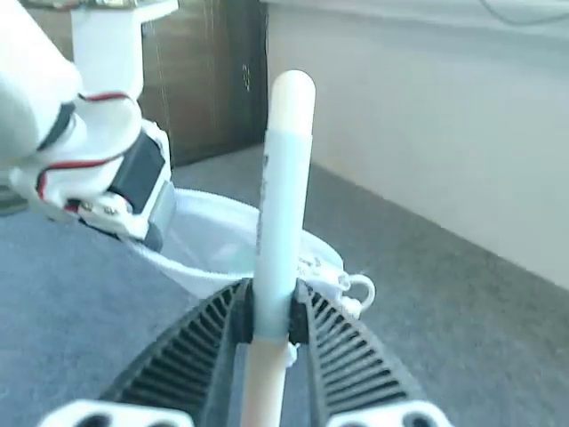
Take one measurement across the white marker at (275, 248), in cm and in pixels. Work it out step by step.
Physical span: about 1.2 cm
Edges: (257, 247), (298, 251)
Apparent span = sqrt((298 - 257)^2 + (251 - 247)^2) = 41 px
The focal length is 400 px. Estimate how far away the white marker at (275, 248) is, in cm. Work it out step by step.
Depth = focal length * physical span / apparent span = 400 * 1.2 / 41 = 11.7 cm
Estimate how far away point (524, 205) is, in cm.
46.3
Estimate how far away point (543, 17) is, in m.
0.36
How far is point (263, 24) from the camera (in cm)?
70.5
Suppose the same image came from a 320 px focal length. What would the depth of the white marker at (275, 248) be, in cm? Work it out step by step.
Depth = focal length * physical span / apparent span = 320 * 1.2 / 41 = 9.4 cm
